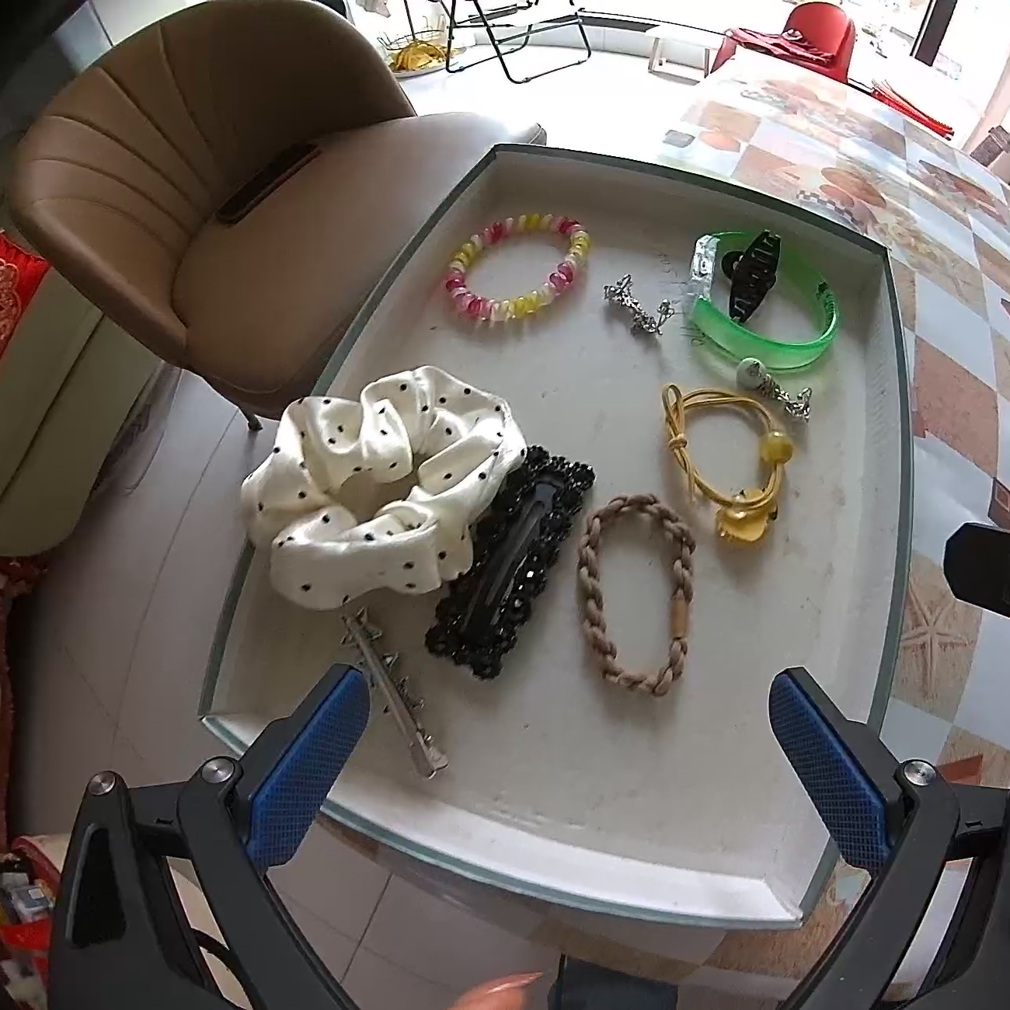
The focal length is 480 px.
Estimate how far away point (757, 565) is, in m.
0.160
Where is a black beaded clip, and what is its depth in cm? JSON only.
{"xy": [515, 560], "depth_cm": 15.4}
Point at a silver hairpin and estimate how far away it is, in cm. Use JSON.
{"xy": [395, 692], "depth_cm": 14.6}
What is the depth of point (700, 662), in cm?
15.2
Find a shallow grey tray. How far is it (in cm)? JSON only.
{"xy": [892, 436], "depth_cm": 15.2}
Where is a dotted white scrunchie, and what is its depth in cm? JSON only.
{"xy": [383, 482], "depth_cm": 14.6}
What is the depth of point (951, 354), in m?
0.192
